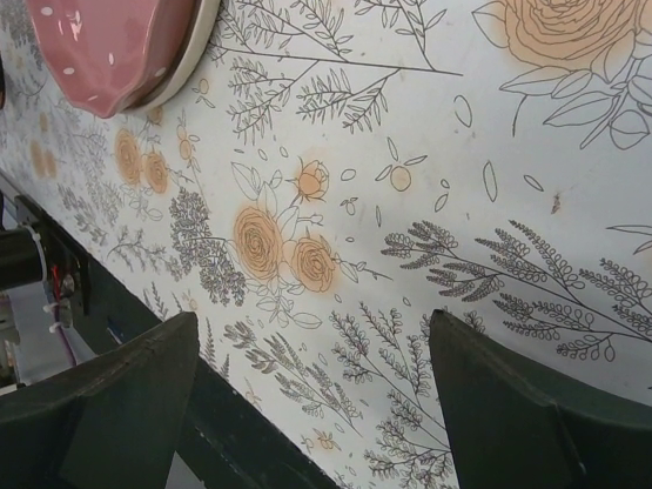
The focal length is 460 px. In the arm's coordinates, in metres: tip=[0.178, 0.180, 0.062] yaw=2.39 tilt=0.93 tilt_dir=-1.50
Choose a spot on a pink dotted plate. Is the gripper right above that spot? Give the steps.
Pink dotted plate: at (109, 31)
Spot straight below the gripper: (403, 284)
Error right in the image ≈ -0.191 m
Error up in the image ≈ 0.113 m
Image right, in the arm's axes = (cos(yaw), sin(yaw)) = (cos(2.39), sin(2.39)) = (-0.731, 0.683)
Image up, in the arm's axes = (-sin(yaw), cos(yaw)) = (-0.683, -0.731)
Move = error right × image right + error up × image up = -0.191 × (-0.731, 0.683) + 0.113 × (-0.683, -0.731) = (0.062, -0.213) m
New position = tip + move = (0.178, 0.180) + (0.062, -0.213) = (0.240, -0.033) m
Length of the move = √(0.062² + (-0.213)²) = 0.222 m
Lined up (within 0.02 m)? 0.222 ≥ 0.02, so no
